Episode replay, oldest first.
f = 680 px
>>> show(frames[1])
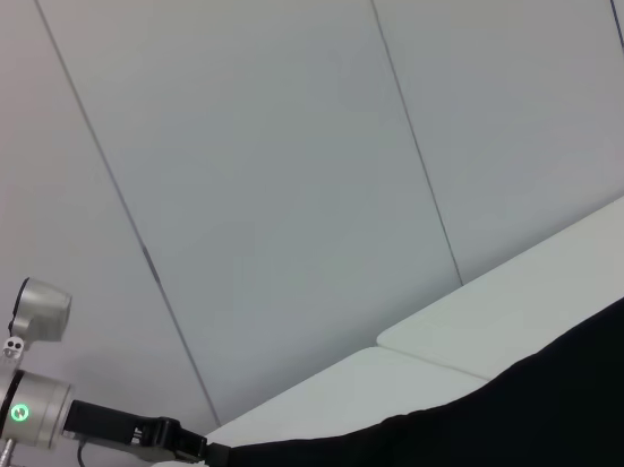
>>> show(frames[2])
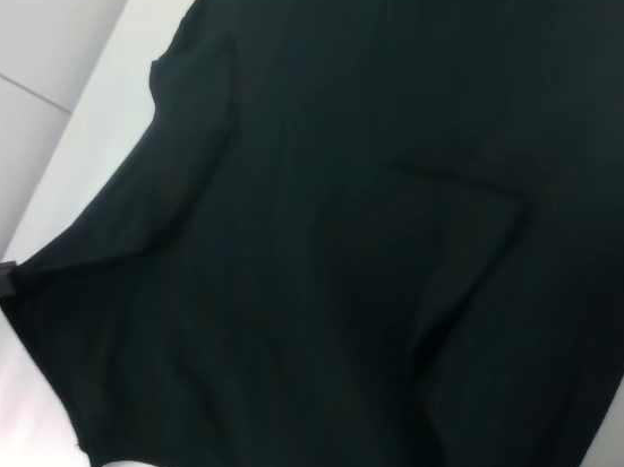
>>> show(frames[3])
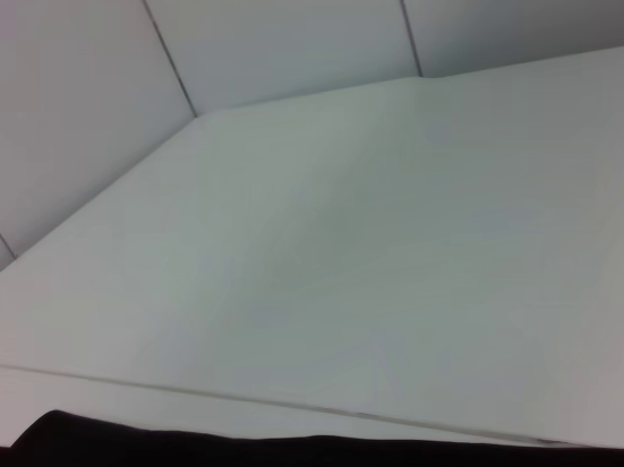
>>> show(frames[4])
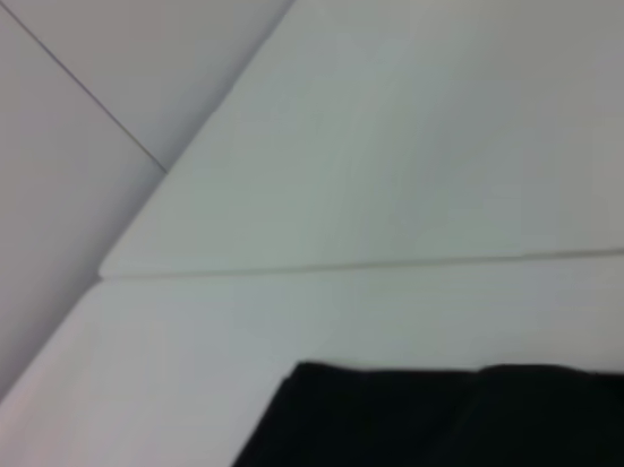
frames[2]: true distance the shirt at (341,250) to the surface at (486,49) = 13.9cm
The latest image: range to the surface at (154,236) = 75.0cm
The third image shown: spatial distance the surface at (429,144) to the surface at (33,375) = 45.4cm
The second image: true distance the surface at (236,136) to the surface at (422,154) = 18.3cm
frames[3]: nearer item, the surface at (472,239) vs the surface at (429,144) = The surface at (472,239)
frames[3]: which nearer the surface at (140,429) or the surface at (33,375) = The surface at (140,429)
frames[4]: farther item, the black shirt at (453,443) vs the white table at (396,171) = The white table
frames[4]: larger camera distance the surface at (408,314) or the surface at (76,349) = The surface at (76,349)
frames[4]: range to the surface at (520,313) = 37.5cm
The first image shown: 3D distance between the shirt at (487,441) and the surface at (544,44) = 62.9cm
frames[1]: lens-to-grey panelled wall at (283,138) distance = 84.4cm
